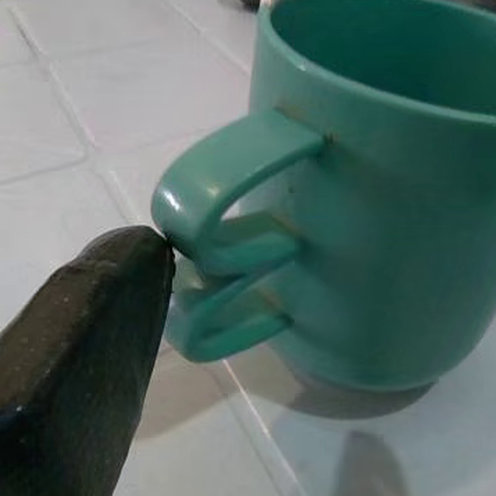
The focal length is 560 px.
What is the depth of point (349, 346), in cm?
13.7
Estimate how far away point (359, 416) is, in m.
0.16
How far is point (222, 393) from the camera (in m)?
0.16
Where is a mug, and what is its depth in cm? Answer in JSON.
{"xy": [416, 134], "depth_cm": 9.8}
